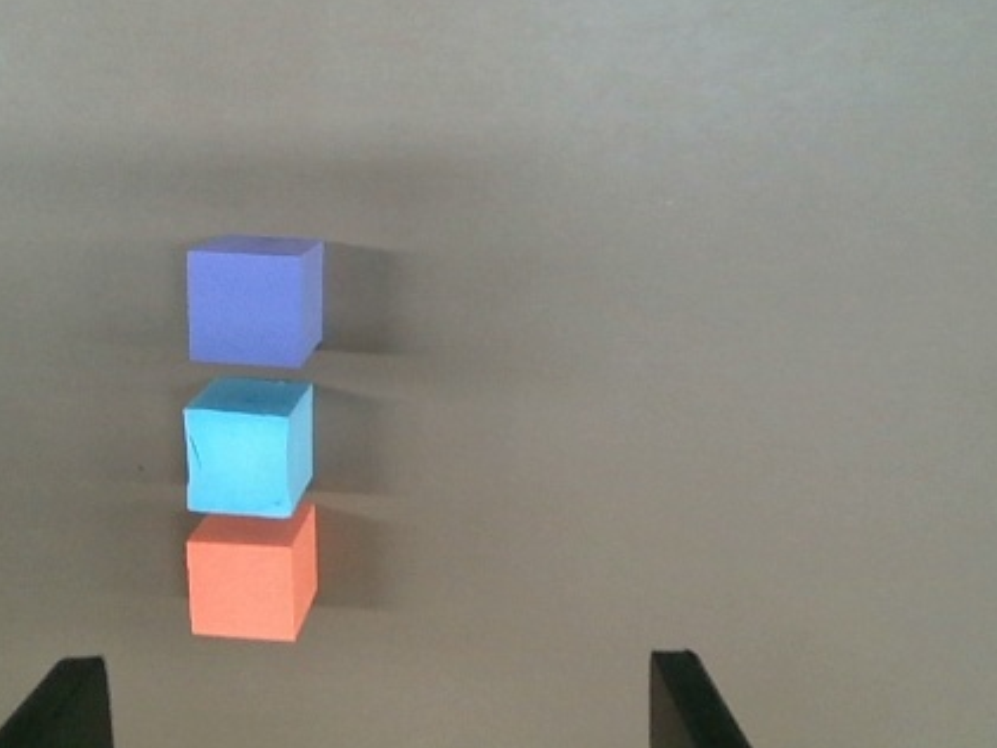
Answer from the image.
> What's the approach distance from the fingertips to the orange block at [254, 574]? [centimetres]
roughly 35.2 centimetres
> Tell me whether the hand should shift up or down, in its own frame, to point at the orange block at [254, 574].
down
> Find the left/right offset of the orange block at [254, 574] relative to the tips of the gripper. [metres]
left by 0.093 metres
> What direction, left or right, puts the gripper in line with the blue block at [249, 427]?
left
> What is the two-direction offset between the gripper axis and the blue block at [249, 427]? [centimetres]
left by 9.1 centimetres / down by 3.0 centimetres
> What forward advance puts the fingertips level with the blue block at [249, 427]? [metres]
roughly 0.338 metres
